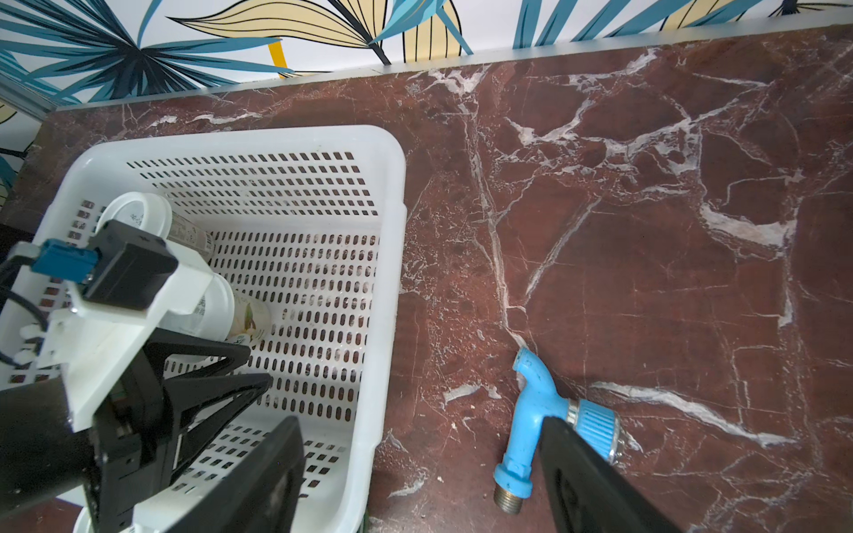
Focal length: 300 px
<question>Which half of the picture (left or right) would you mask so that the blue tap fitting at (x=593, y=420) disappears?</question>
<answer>right</answer>
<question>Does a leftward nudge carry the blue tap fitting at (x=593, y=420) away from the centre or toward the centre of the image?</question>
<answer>toward the centre</answer>
